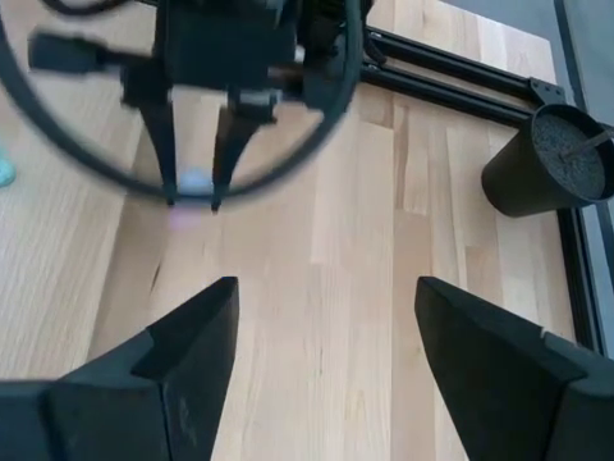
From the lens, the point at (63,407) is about 0.037 m away.
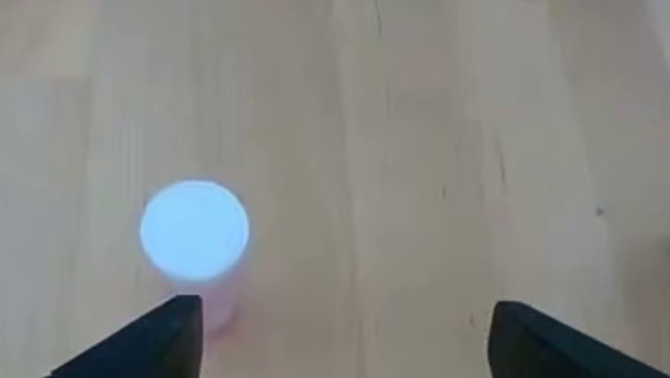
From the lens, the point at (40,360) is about 0.200 m away.
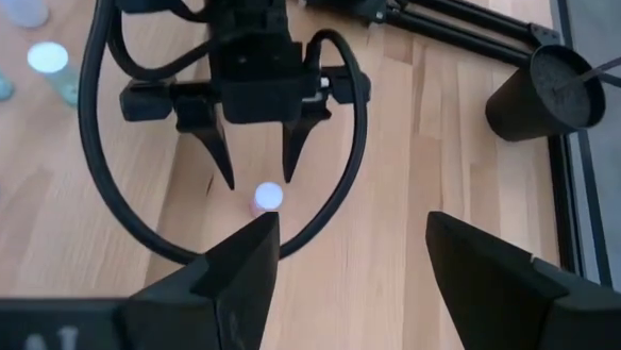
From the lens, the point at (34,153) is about 0.296 m away.
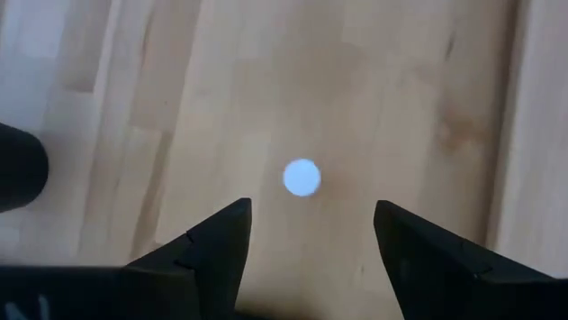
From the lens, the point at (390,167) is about 0.262 m away.
